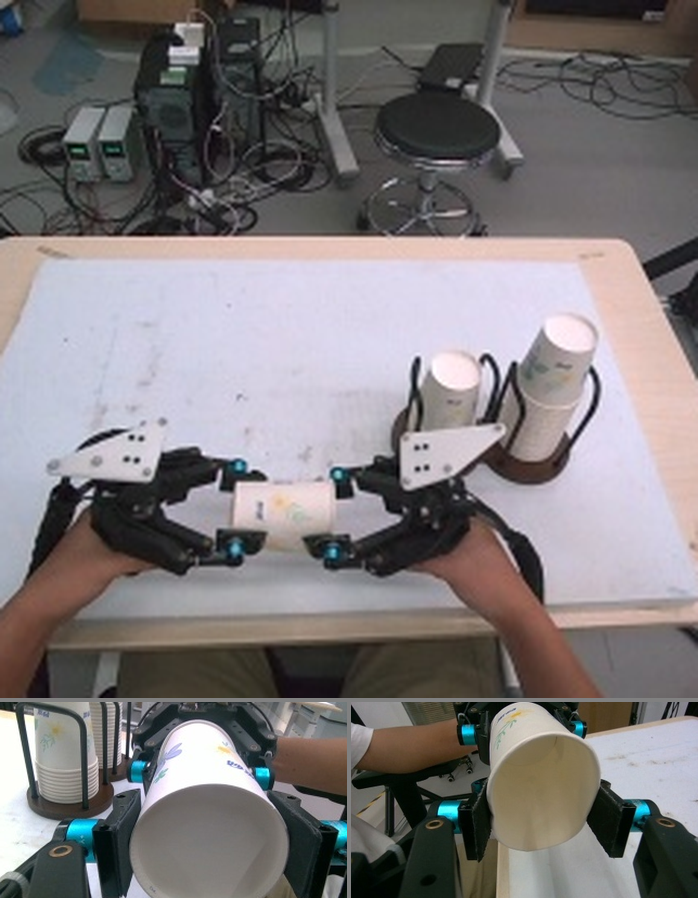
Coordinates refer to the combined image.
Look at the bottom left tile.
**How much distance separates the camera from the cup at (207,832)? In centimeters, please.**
Approx. 7.7 centimeters

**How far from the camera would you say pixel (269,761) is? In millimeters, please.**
Approx. 172 millimeters

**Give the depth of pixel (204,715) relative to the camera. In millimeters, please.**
Approx. 197 millimeters

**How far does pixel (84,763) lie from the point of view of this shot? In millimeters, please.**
Approx. 258 millimeters

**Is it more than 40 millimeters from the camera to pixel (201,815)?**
Yes

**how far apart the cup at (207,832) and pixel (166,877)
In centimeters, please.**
Approx. 2.2 centimeters

